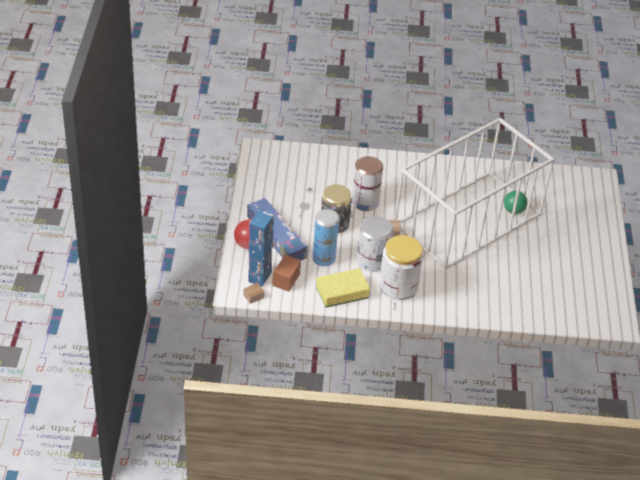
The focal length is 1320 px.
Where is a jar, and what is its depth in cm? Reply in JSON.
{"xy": [338, 203], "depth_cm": 294.5}
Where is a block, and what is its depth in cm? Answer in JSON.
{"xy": [286, 273], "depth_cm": 285.8}
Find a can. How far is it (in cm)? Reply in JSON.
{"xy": [367, 183], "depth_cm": 300.6}
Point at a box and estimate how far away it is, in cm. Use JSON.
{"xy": [281, 232], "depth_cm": 295.4}
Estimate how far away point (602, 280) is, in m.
2.958
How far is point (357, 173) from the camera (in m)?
3.003
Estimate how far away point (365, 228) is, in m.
2.877
